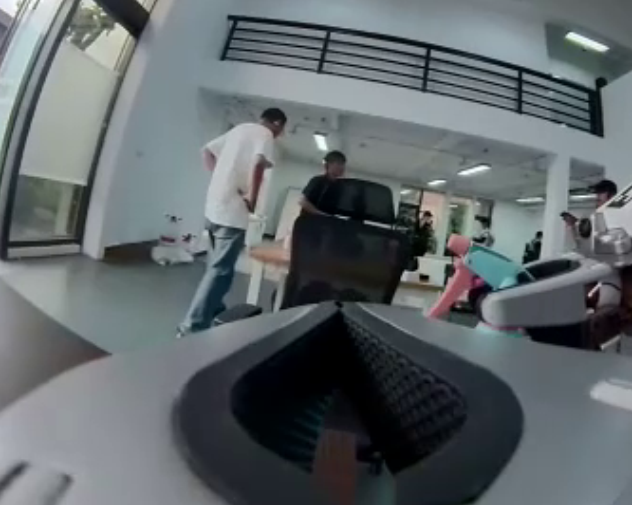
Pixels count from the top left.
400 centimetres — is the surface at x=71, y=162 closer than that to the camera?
yes

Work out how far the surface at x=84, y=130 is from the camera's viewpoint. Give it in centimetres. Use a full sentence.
The surface at x=84, y=130 lies at roughly 222.5 centimetres from the camera.

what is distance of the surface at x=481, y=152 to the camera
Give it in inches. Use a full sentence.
From the viewpoint of this photo, the surface at x=481, y=152 is 164.3 inches away.

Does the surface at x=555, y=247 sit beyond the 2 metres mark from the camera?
yes

